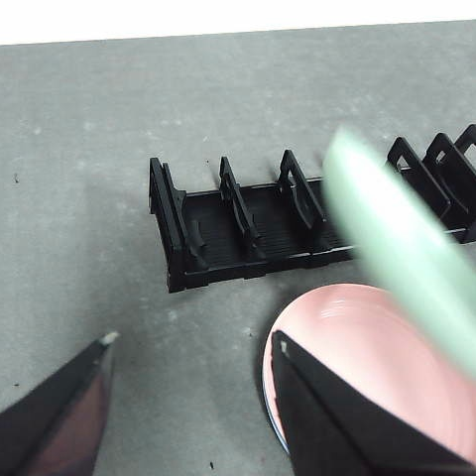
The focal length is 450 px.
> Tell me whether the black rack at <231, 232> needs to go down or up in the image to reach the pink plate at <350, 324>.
Down
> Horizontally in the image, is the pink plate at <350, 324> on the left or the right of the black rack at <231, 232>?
Right
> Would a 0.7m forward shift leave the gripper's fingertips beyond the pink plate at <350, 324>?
Yep
